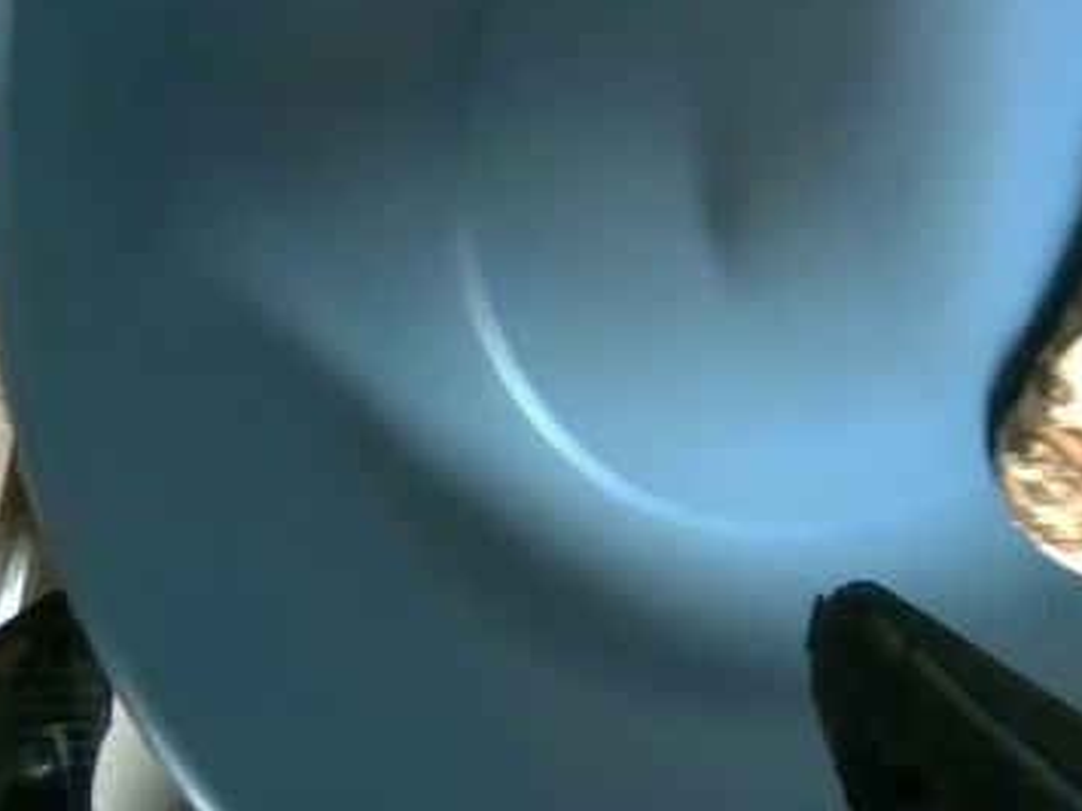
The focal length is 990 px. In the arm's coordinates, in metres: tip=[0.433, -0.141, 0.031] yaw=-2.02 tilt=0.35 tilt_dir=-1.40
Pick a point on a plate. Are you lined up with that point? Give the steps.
Plate: pixel (595, 92)
Going straight down, the gripper lands at: (421, 569)
Gap right in the image ≈ 0.026 m
Gap up in the image ≈ 0.050 m
Image right, in the arm's axes = (cos(yaw), sin(yaw)) = (cos(-2.02), sin(-2.02)) = (-0.434, -0.901)
Image up, in the arm's axes = (-sin(yaw), cos(yaw)) = (0.901, -0.434)
Move = gap right * image right + gap up * image up = 0.026 * (-0.434, -0.901) + 0.050 * (0.901, -0.434) = (0.034, -0.045) m
New position = tip + move = (0.433, -0.141) + (0.034, -0.045) = (0.467, -0.186) m
Length of the move = sqrt(0.034^2 + (-0.045)^2) = 0.056 m
Lined up (within 0.02 m)? 0.056 >= 0.02, so no
